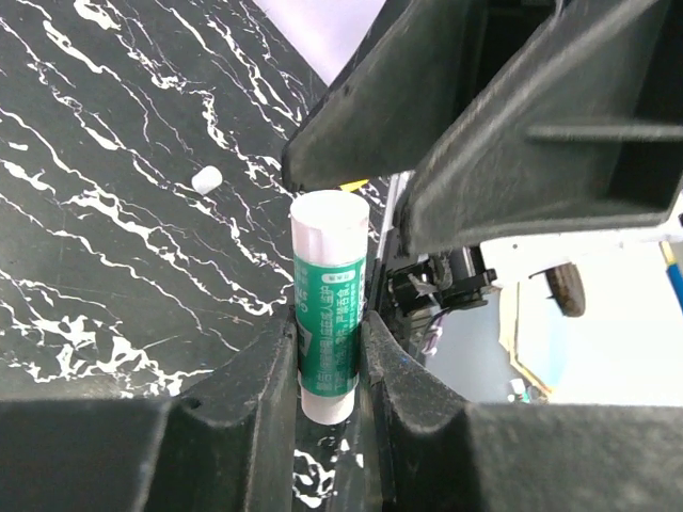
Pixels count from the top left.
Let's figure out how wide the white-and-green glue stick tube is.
1.8 cm
